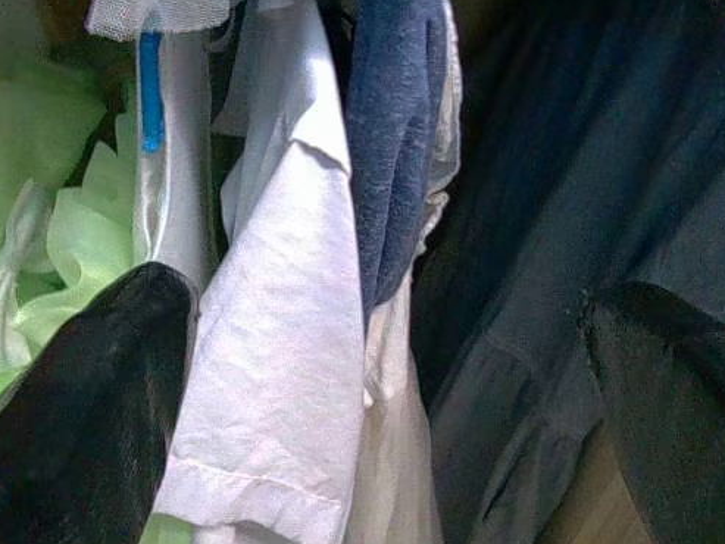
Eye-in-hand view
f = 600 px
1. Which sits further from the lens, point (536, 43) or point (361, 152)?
Between point (361, 152) and point (536, 43), the greater distance from the camera belongs to point (536, 43).
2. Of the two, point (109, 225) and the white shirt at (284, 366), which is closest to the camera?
Checking point (109, 225) against the white shirt at (284, 366), the one with less depth is the white shirt at (284, 366).
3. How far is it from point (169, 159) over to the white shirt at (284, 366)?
Going straight from point (169, 159) to the white shirt at (284, 366) covers 10.8 centimetres.
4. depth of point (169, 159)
Relative to the camera, point (169, 159) sits at a depth of 26.3 centimetres.
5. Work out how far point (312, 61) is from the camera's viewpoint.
From where the picture was taken, point (312, 61) is about 21.5 centimetres away.
